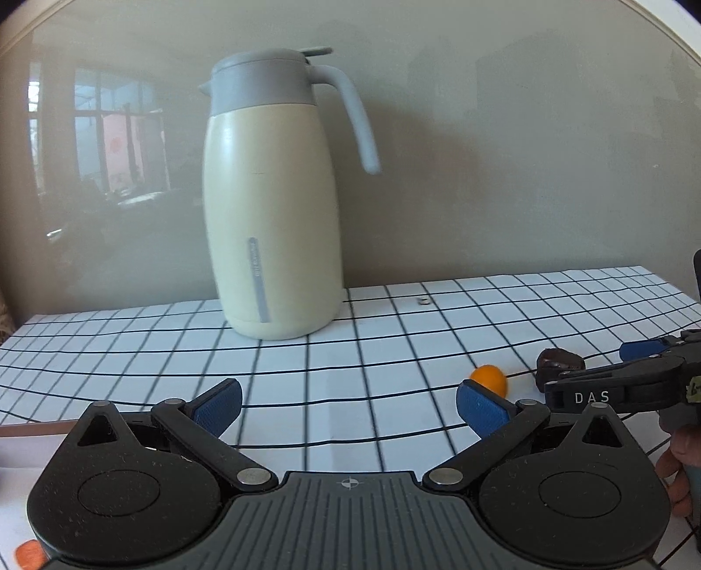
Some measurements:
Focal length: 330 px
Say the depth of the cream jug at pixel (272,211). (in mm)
259 millimetres
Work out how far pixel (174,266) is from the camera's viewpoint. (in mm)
405 millimetres
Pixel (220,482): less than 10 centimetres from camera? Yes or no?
Yes
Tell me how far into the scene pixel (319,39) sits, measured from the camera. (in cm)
30 centimetres
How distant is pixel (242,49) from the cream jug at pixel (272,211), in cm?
25 centimetres
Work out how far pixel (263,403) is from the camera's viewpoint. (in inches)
9 inches
